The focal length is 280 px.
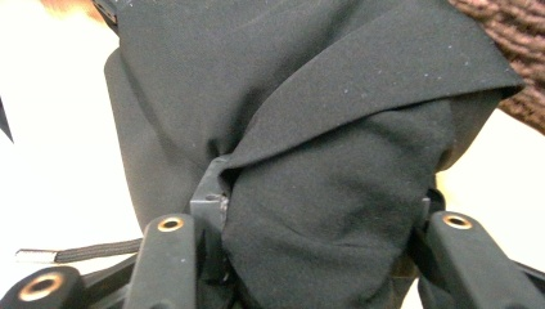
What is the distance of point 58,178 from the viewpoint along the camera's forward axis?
0.149 meters

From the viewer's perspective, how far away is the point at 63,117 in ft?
0.553

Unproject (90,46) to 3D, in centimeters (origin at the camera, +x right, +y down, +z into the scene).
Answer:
(-12.9, -7.6, 19.6)

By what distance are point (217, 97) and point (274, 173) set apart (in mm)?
33

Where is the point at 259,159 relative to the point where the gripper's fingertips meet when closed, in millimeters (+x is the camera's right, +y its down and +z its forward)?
(-12, -5, -40)

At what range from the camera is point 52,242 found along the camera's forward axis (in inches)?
5.21

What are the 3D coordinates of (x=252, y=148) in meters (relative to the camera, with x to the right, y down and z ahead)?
(-0.005, -0.001, 0.074)

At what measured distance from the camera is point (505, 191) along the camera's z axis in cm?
11.7

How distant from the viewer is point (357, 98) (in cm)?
6.3

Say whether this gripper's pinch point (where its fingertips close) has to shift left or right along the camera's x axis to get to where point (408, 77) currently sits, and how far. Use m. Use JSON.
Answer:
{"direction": "right", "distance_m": 0.022}

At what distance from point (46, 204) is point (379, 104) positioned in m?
0.165

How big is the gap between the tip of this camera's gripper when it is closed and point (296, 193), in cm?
4.4

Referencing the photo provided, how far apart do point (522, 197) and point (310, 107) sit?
11.0cm

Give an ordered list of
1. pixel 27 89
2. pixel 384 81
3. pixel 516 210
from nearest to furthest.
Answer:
pixel 384 81
pixel 516 210
pixel 27 89

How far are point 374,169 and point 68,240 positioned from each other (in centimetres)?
14.1

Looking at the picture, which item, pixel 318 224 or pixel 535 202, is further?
pixel 535 202

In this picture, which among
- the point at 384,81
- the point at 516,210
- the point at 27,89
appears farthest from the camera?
the point at 27,89

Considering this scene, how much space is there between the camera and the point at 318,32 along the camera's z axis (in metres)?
0.076

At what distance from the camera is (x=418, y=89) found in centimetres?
6.2

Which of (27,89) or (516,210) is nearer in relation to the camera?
(516,210)

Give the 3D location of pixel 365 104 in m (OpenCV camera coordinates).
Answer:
(0.021, -0.011, 0.062)

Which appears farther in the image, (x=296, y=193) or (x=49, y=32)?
(x=49, y=32)

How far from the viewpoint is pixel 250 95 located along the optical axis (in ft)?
0.270

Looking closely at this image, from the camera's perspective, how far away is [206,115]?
0.089m

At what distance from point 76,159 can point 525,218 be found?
0.707ft

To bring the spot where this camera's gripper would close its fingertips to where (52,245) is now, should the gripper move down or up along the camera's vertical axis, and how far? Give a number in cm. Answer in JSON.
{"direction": "down", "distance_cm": 3.7}
